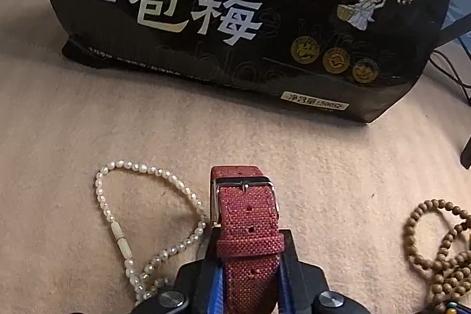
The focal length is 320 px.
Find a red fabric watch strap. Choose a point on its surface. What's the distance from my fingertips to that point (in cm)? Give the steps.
Where the fingertips would meet: pixel (247, 241), depth ≈ 13.1 cm
Red fabric watch strap: pixel (251, 243), depth ≈ 9.7 cm
Forward = object depth - fingertip depth = 9.7 - 13.1 = -3.4 cm
Right of the fingertips ≈ 0.1 cm
Down from the fingertips ≈ -0.8 cm
Straight-line distance = √(forward² + right² + down²) = √((-3.4)² + 0.1² + (-0.8)²) = 3.5 cm
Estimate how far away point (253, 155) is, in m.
0.179
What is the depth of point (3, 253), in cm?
10.9
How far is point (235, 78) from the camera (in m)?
0.189
